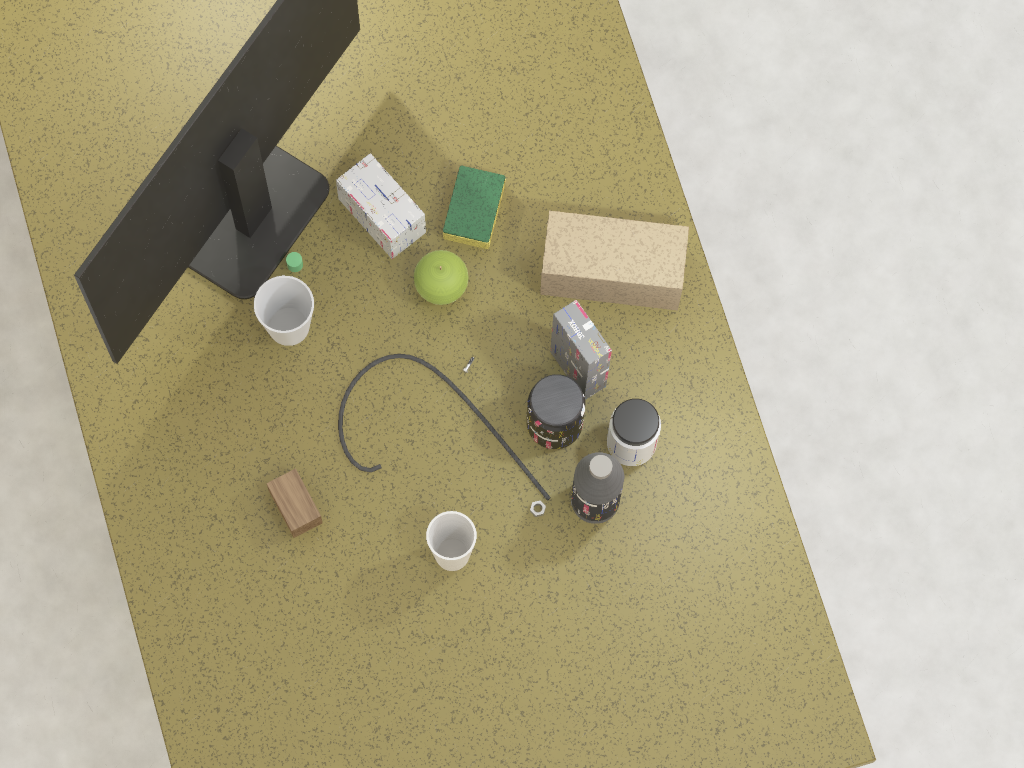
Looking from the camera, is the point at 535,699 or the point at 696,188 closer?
the point at 535,699

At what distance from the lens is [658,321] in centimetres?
382.6

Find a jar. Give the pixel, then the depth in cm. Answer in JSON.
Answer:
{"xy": [555, 411], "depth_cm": 366.3}

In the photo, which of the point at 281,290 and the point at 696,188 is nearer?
the point at 281,290

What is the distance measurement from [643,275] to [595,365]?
170mm

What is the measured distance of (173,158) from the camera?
342.1cm

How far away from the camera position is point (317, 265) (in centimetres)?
384.4

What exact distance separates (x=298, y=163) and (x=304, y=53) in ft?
0.804

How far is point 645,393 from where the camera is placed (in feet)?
12.453

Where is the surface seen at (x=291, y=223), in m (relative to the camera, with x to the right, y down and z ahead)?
(-0.314, -0.229, 3.851)

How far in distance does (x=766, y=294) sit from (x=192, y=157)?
134.7cm

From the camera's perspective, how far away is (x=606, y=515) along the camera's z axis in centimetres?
370.7

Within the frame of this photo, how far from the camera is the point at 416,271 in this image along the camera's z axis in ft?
12.429

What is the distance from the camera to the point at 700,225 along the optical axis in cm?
456.6

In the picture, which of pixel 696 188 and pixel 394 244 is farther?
pixel 696 188

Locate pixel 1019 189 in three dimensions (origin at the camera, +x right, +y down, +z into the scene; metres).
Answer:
(0.862, -0.330, 4.591)

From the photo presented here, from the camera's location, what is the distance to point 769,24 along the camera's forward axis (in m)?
4.672

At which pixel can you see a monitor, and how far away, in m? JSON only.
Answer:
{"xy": [223, 178], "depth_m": 3.651}

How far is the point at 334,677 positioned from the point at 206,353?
0.497 meters
